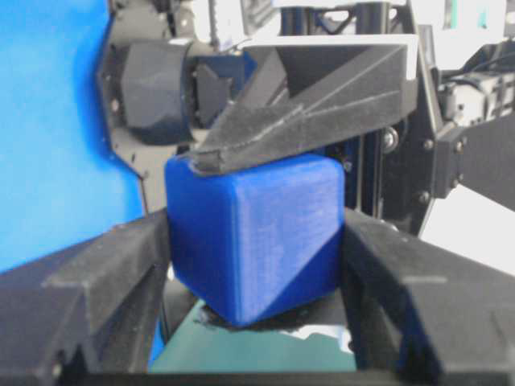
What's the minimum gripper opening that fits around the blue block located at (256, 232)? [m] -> Width-wise, the blue block located at (256, 232) comes in at 0.045 metres.
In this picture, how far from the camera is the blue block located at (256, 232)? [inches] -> In this image, the depth of the blue block located at (256, 232) is roughly 4.6 inches.
